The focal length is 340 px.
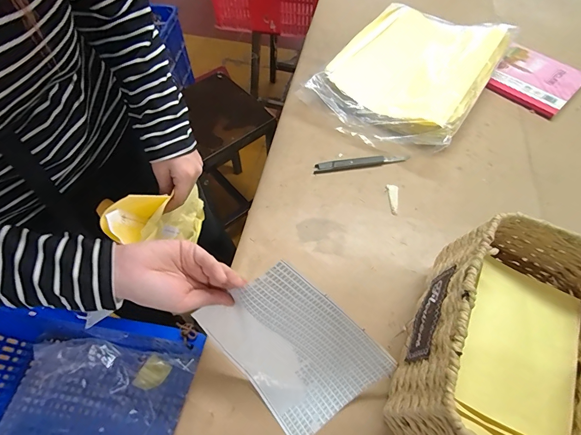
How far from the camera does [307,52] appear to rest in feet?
2.48

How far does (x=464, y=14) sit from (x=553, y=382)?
0.88 m

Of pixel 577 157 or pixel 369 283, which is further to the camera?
pixel 577 157

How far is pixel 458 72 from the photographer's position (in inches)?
26.27

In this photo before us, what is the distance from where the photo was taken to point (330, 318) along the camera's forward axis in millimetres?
371

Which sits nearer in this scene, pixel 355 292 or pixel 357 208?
pixel 355 292

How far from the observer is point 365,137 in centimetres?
61.9

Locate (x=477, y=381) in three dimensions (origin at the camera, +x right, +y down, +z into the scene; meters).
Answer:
(0.176, 0.154, 0.319)

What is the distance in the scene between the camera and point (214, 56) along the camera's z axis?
1.89m

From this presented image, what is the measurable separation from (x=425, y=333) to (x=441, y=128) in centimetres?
38.4

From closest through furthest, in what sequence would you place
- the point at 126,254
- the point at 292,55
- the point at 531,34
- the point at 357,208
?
the point at 126,254 → the point at 357,208 → the point at 531,34 → the point at 292,55

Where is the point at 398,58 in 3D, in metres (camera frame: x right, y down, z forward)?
(0.229, -0.336, 0.720)

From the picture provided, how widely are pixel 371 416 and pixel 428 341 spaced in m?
0.14

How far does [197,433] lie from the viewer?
391mm

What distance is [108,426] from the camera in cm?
60.2

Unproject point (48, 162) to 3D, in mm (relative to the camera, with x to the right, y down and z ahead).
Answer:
(-290, -66, 410)

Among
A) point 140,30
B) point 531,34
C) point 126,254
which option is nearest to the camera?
point 126,254

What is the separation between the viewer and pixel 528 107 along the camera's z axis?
664 millimetres

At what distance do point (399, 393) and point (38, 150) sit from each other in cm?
48.0

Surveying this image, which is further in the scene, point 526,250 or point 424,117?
point 424,117

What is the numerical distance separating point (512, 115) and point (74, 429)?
99.6cm

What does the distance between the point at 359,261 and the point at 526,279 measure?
8.15 inches

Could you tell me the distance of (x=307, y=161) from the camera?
23.84 inches
